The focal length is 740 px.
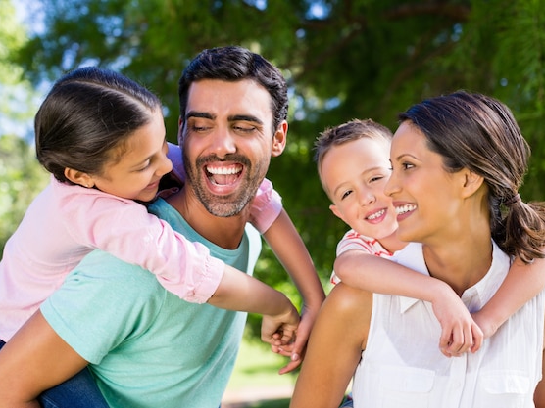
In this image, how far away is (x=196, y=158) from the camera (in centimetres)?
234

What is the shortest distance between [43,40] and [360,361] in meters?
4.28

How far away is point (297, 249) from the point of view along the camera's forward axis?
2628 mm

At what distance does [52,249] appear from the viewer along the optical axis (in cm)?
221

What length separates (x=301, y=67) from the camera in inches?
205

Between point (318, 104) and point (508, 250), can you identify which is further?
point (318, 104)

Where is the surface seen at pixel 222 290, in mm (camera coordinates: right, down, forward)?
(-143, 245, 2092)

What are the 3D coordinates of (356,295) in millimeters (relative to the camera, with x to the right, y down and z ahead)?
(227, 250, 1996)

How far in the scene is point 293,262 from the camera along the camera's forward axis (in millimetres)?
2597

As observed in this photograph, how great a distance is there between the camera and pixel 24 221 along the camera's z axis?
2339 millimetres

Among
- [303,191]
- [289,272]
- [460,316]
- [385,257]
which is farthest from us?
[303,191]

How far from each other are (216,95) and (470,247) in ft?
3.02

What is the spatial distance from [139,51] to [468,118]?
383cm

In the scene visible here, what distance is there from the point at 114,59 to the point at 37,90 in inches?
33.9

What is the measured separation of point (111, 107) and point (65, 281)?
0.51 metres

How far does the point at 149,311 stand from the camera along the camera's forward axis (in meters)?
2.13

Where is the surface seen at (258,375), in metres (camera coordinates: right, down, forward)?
(-0.30, 3.62, 15.55)

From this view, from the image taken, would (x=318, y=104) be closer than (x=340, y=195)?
No

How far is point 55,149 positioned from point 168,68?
2630 mm

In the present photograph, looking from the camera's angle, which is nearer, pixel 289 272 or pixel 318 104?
pixel 289 272

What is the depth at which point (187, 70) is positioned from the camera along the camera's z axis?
2.46 metres

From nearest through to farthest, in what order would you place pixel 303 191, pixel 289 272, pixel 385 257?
pixel 385 257
pixel 289 272
pixel 303 191

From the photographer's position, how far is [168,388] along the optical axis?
228 centimetres
